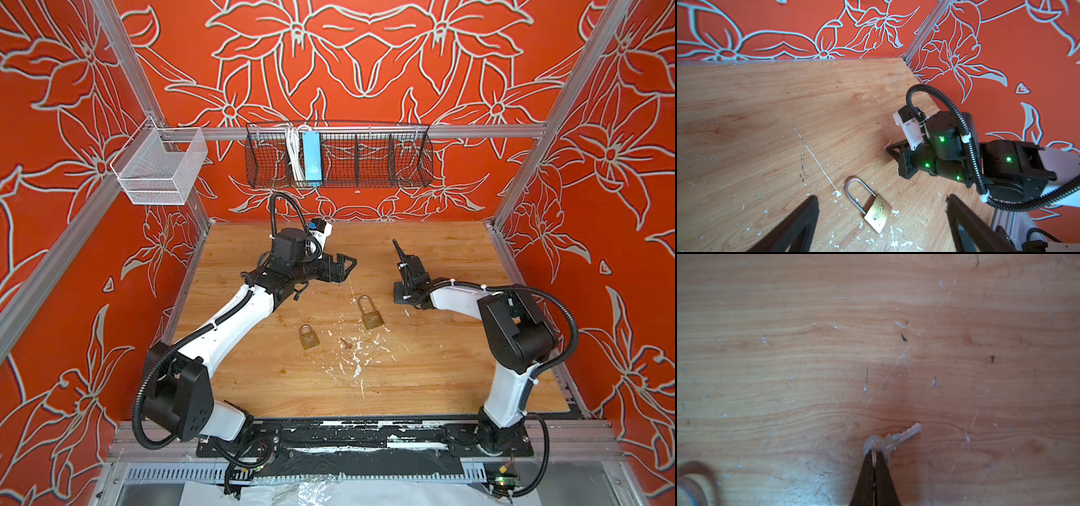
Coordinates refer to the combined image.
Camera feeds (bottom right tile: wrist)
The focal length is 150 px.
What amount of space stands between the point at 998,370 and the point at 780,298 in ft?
0.59

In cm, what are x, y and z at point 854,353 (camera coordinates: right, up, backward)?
(-1.9, 2.0, -11.3)

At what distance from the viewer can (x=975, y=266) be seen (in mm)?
121

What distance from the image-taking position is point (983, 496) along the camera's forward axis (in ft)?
0.34

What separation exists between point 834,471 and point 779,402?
6.3cm

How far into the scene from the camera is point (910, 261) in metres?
0.12

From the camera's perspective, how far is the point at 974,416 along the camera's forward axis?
108mm

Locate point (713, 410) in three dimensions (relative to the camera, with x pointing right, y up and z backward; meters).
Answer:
(-0.126, -0.022, -0.108)

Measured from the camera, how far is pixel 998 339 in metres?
0.12

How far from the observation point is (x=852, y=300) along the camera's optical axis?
11.8 cm

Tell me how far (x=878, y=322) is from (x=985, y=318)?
8.5 centimetres

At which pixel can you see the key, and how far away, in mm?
[892, 441], 106 mm

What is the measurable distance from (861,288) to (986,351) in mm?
109

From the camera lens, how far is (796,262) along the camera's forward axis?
0.398ft

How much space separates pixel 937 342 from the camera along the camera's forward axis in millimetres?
114
